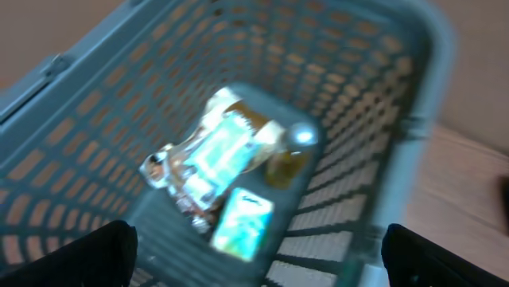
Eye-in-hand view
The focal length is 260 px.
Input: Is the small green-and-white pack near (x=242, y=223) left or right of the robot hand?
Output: left
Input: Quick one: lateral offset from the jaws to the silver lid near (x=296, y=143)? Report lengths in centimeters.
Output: 4.7 centimeters to the right
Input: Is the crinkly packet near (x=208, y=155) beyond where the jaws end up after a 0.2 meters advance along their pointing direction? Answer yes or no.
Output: yes
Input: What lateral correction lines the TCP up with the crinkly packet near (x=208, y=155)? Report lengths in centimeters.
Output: 6.9 centimeters to the left
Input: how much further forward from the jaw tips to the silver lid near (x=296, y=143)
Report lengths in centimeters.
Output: 19.8 centimeters
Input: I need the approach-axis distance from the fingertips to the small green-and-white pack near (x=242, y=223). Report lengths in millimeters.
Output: 160 millimeters
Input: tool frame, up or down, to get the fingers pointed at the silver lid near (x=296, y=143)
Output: down
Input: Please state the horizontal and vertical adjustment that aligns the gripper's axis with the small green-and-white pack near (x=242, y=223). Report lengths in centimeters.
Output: 1.4 centimeters to the left and 14.4 centimeters down
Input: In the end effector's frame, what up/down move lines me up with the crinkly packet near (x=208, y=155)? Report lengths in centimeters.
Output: 11.3 centimeters down
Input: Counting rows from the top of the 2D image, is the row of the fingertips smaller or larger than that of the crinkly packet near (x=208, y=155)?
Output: larger
